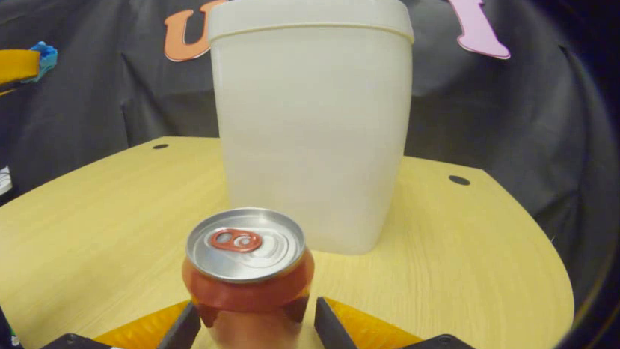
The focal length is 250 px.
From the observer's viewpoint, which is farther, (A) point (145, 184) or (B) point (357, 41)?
(A) point (145, 184)

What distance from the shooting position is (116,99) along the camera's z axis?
0.795 metres

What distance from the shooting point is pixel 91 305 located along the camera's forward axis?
12.3 centimetres

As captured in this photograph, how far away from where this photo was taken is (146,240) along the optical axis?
0.244 m

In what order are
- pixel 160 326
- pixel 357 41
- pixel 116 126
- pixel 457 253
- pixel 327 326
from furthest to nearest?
pixel 116 126 > pixel 457 253 > pixel 357 41 > pixel 327 326 > pixel 160 326

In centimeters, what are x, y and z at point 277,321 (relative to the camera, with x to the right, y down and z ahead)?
(-1.2, 8.1, 9.6)

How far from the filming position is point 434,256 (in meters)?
0.252

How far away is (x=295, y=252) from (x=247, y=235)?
0.026 metres

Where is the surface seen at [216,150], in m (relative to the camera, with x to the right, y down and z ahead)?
(-0.264, -0.081, 0.643)

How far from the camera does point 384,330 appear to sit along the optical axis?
0.303ft

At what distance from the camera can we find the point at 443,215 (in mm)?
353

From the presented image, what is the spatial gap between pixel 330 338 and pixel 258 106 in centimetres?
21.9

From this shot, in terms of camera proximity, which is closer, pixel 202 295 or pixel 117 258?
pixel 202 295

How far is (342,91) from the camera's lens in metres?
0.197

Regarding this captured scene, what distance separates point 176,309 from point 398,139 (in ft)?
0.759

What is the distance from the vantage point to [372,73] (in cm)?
18.6

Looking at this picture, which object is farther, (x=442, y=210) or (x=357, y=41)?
(x=442, y=210)

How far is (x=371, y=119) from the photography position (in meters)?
0.204

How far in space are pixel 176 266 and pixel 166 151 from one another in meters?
0.568

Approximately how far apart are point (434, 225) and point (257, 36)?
35.3 centimetres

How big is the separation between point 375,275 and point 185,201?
0.311 meters

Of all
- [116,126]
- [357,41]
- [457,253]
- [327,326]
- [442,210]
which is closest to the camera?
[327,326]

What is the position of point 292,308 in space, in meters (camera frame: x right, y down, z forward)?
(-0.005, 0.073, 0.099)
